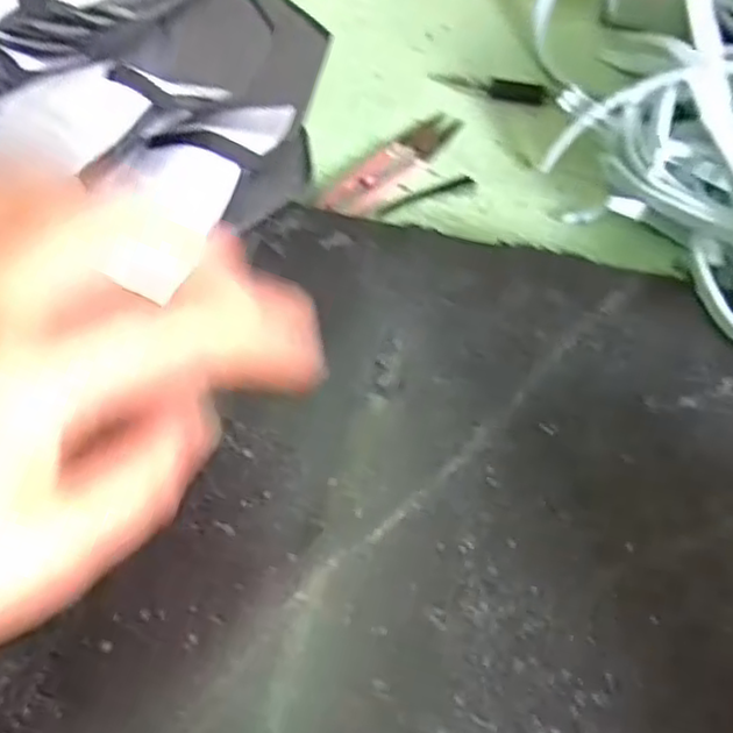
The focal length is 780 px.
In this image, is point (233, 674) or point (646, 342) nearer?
point (233, 674)

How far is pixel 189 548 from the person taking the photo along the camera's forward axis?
29.3 centimetres

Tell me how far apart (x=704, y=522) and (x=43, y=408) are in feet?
0.78

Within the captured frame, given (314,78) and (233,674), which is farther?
(314,78)

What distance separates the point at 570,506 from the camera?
11.60 inches

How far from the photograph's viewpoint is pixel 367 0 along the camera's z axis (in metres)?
0.47

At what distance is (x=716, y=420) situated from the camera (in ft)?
1.01

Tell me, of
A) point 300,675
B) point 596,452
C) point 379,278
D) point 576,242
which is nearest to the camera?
point 300,675

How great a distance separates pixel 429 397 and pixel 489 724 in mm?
122

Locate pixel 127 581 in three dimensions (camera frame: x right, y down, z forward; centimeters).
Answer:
(-8.8, 7.9, 28.7)

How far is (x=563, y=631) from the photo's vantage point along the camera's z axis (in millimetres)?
275

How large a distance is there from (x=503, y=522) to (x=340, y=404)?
0.08 m

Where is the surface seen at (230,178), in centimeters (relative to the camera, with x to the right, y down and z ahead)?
(-6.1, -8.5, 35.1)

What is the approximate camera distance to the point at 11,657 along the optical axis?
10.98 inches

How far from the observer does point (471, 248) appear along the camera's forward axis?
0.35m

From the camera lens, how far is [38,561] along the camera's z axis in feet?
0.59

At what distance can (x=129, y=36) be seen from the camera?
0.42 m

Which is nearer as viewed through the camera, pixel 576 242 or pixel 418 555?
pixel 418 555

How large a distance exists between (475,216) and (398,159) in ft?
0.17

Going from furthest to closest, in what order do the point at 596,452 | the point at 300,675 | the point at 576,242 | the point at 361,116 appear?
the point at 361,116
the point at 576,242
the point at 596,452
the point at 300,675

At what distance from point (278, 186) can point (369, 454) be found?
14.0 centimetres

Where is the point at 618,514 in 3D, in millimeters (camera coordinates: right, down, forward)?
(95, 56, 294)

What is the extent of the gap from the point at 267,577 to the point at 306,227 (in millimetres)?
158
